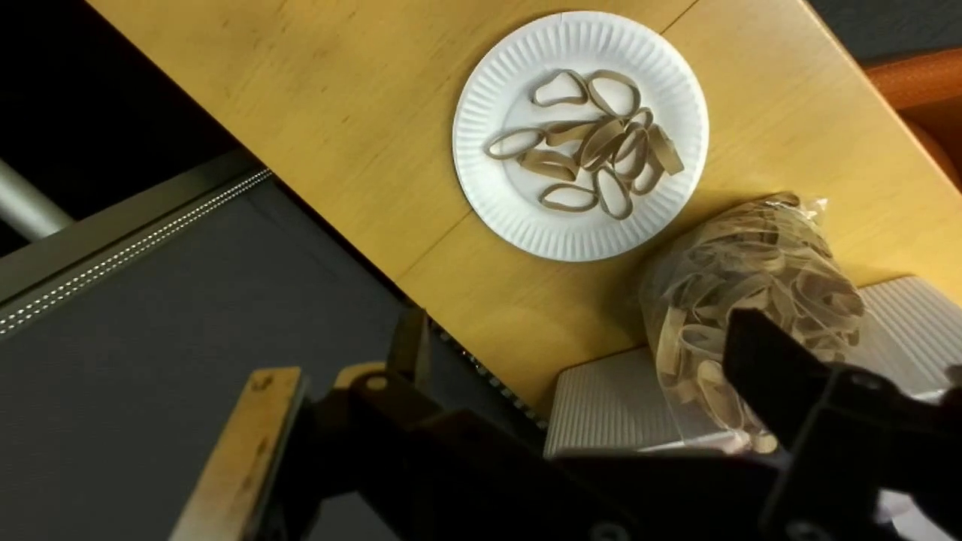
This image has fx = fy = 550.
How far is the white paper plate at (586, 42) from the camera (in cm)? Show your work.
True size ≈ 23.1 cm
Edge pixels: (478, 215), (681, 56)
Size in the image = √((681 - 478)² + (215 - 56)²) = 258 px
Depth = focal length · true size / size in the image = 550 · 23.1 / 258 = 49.2 cm
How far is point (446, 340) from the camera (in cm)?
66.6
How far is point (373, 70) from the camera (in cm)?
52.6
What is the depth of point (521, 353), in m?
0.637
